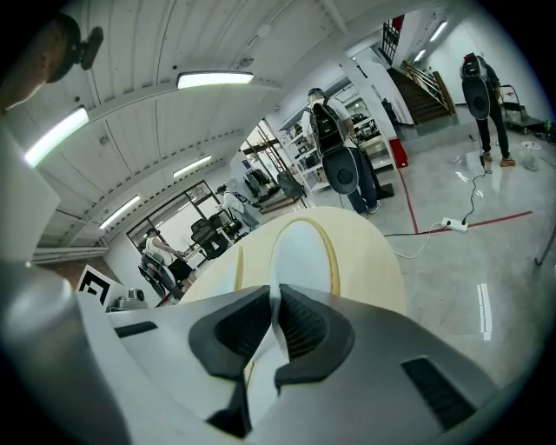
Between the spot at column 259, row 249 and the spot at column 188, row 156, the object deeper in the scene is the spot at column 188, row 156.
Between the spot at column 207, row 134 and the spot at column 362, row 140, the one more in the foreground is the spot at column 362, row 140.
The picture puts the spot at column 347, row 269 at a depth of 26 centimetres.
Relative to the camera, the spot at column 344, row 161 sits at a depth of 111 centimetres.
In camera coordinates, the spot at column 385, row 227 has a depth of 117 centimetres.
